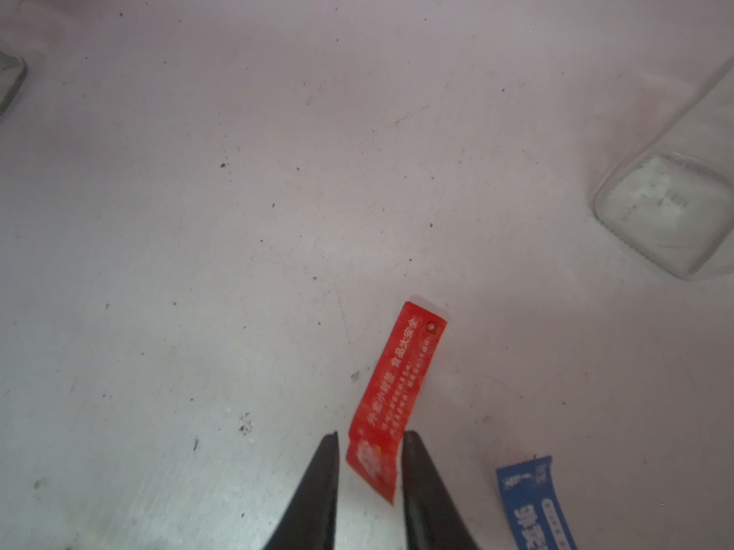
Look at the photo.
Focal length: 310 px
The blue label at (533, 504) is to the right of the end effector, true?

yes

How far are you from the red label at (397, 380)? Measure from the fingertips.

~4.1 cm

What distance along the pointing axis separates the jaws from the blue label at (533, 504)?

~0.8 cm

